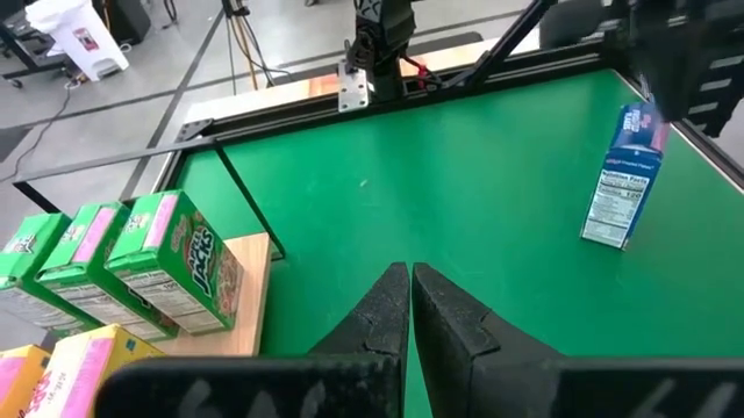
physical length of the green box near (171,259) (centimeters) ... 12
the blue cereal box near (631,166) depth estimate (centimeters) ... 31
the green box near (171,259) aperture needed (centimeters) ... 8
